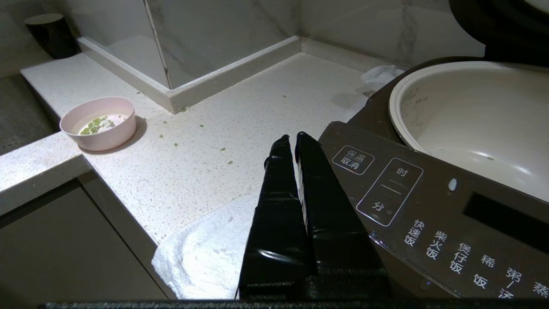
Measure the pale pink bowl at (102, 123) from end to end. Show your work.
Actual size: about 12.5 cm
Endpoints: (65, 133), (135, 115)
Size in pixels = sqrt((135 - 65)^2 + (133 - 115)^2) = 72 px
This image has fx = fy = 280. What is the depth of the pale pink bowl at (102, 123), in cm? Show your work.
Depth = focal length * actual size / size in pixels = 280 * 12.5 / 72 = 48.6 cm
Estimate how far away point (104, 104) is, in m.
0.55
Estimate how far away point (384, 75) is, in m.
0.59
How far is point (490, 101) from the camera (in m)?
0.34
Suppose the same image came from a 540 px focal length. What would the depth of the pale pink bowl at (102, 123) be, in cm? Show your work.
Depth = focal length * actual size / size in pixels = 540 * 12.5 / 72 = 93.8 cm
